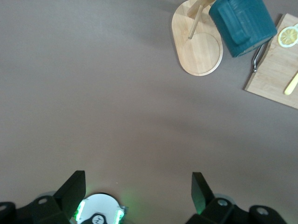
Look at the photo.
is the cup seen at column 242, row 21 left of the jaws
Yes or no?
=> No
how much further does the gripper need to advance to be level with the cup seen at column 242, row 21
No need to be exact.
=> 13 cm
